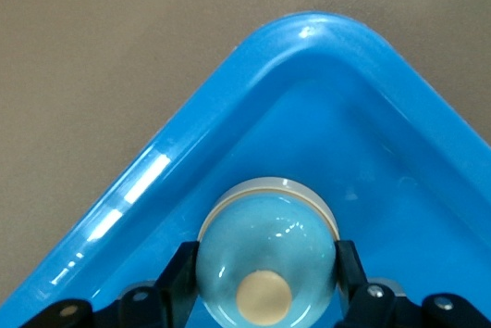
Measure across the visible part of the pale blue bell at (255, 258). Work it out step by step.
True span ≈ 5.3 cm
Opposite edges: (197, 256), (335, 262)
Span in pixels = √((335 − 197)² + (262 − 256)²) = 138 px
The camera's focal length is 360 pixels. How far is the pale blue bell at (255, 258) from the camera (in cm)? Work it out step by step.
Depth = focal length × true span ÷ span in pixels = 360 × 5.3 ÷ 138 = 13.8 cm
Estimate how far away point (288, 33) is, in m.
0.12
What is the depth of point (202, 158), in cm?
14.3
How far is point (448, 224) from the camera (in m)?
0.16
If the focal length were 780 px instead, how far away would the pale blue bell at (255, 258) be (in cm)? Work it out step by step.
Depth = focal length × true span ÷ span in pixels = 780 × 5.3 ÷ 138 = 30.0 cm
